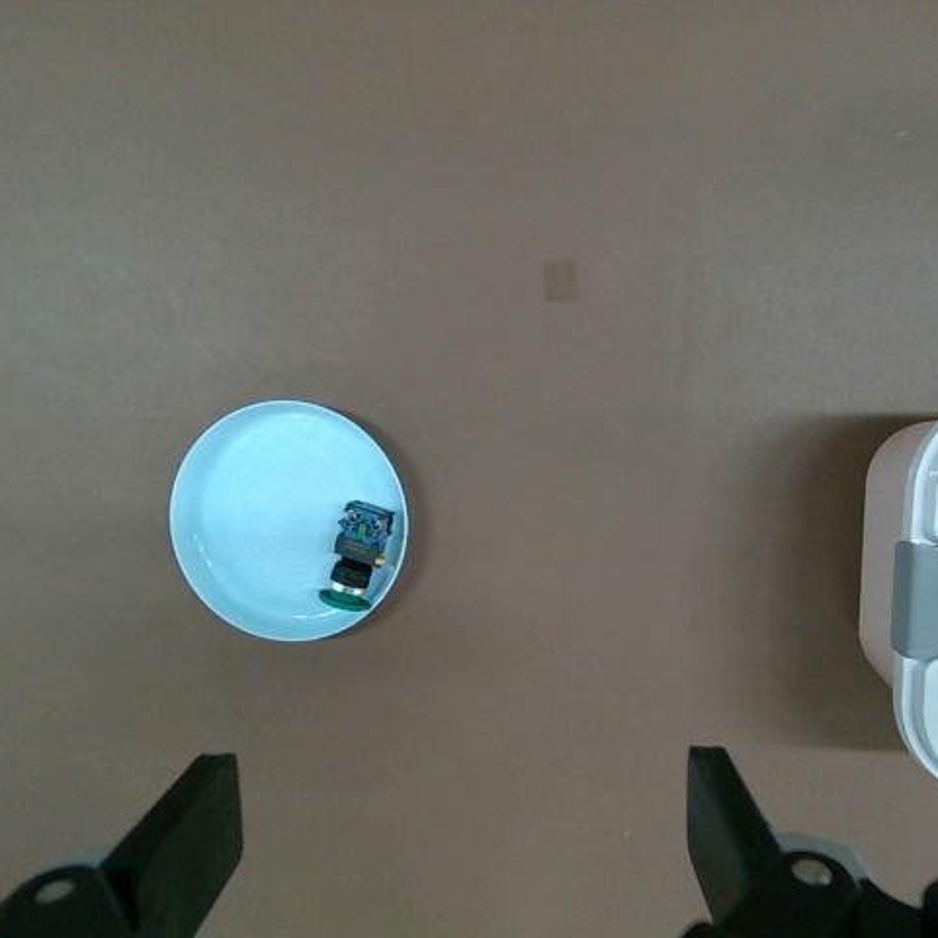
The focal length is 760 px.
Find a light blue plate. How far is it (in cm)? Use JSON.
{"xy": [268, 477], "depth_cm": 58.8}
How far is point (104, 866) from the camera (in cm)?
11.5
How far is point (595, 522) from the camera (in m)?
0.577
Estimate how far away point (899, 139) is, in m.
0.539
